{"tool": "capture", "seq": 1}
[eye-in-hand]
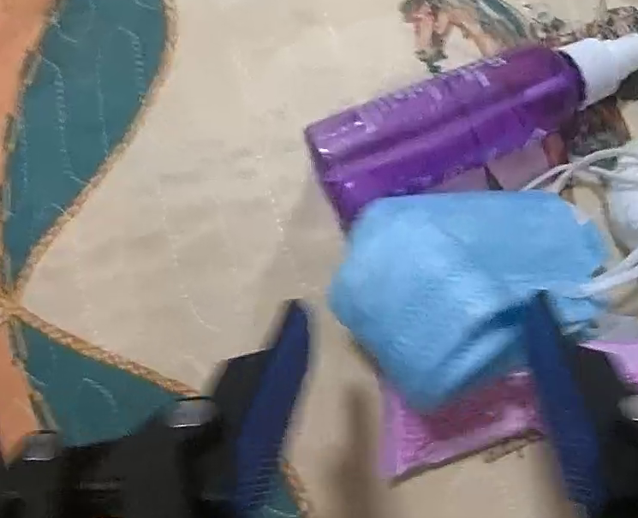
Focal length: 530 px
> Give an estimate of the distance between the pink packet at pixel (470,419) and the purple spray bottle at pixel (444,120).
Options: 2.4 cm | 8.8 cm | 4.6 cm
8.8 cm
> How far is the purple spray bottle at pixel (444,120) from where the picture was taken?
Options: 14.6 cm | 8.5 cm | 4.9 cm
14.6 cm
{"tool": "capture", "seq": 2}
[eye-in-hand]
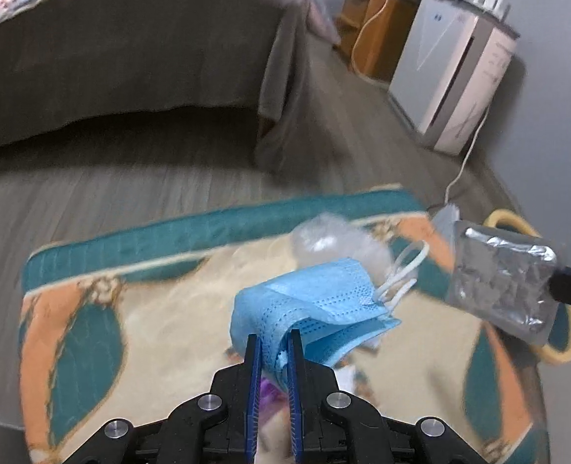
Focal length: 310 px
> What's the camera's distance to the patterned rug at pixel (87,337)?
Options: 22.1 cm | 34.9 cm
22.1 cm
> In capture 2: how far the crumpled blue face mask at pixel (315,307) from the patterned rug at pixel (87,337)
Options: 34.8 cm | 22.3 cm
22.3 cm
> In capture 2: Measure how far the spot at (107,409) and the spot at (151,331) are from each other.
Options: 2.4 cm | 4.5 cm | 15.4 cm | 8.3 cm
8.3 cm
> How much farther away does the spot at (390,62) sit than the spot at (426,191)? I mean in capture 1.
2.7 cm
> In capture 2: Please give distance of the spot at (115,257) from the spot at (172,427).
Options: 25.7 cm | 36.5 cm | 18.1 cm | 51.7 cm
25.7 cm
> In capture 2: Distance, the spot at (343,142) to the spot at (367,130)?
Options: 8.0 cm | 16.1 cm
16.1 cm
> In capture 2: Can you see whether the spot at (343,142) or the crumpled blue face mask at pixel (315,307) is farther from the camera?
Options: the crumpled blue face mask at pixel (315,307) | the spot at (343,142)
the spot at (343,142)
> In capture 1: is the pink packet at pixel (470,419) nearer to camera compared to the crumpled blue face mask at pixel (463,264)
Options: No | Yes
No
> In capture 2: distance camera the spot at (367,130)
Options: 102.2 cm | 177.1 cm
102.2 cm
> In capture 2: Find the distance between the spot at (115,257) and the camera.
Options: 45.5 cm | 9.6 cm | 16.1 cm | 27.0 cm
27.0 cm
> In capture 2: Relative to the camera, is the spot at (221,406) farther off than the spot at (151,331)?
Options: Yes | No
No
